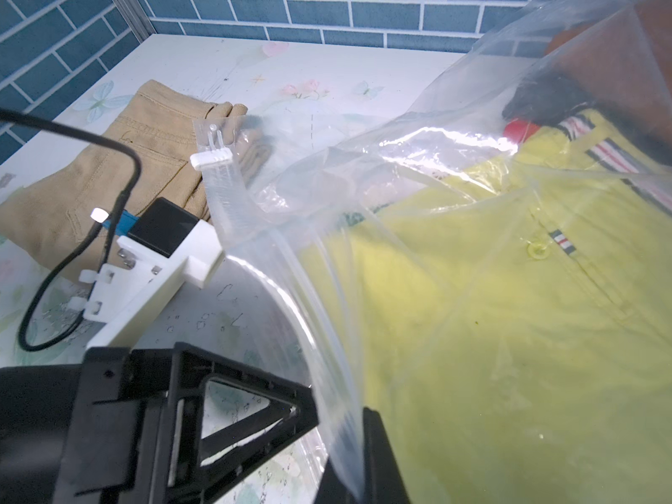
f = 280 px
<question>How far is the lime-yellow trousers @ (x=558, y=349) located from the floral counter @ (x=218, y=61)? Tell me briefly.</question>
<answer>About 0.656 m apart.</answer>
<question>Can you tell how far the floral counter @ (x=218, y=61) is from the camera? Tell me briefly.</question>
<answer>It's 0.556 m away.</answer>
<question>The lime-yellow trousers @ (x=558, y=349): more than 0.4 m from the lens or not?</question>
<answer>nope</answer>
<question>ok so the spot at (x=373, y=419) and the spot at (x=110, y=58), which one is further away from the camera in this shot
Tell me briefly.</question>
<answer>The farther one is the spot at (x=110, y=58).</answer>
